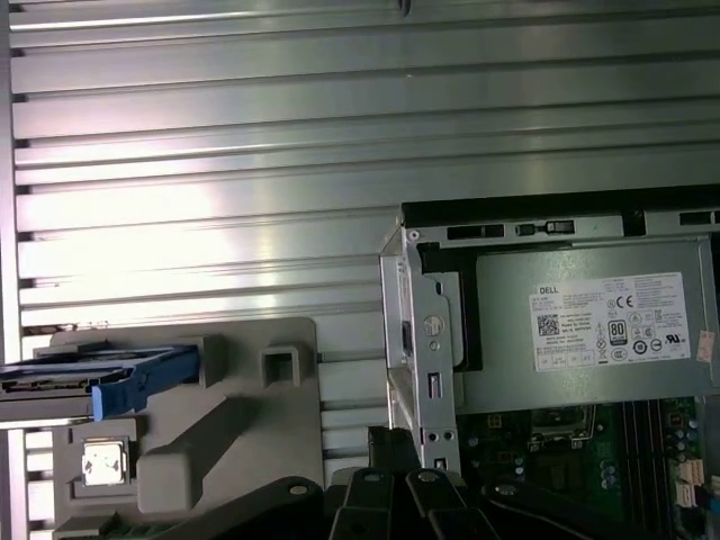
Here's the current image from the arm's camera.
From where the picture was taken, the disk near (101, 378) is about 21.7 cm away.
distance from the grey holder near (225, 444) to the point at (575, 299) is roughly 24.7 cm
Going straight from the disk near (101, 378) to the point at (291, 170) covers 22.4 cm.
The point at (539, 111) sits 38.2 cm from the camera.
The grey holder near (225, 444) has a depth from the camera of 31.3 cm.
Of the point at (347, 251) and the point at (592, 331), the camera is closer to the point at (592, 331).
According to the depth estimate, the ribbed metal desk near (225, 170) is 37.6 cm from the camera.
